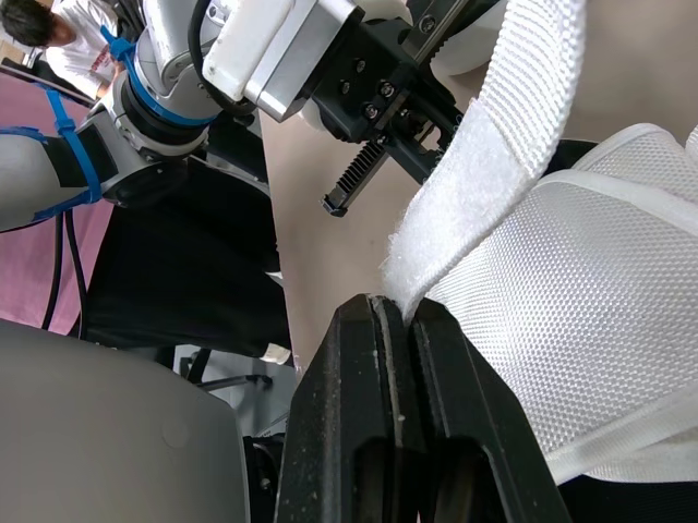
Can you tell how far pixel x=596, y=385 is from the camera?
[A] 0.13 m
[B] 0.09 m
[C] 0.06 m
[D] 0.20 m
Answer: [A] 0.13 m
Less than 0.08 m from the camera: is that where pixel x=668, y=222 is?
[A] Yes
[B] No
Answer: [B] No
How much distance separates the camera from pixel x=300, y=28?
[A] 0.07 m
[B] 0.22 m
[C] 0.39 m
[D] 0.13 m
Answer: [D] 0.13 m
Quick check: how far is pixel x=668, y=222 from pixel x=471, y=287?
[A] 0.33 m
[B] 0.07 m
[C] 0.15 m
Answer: [B] 0.07 m
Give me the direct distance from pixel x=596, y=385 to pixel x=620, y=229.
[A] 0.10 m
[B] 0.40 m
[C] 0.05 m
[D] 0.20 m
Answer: [C] 0.05 m
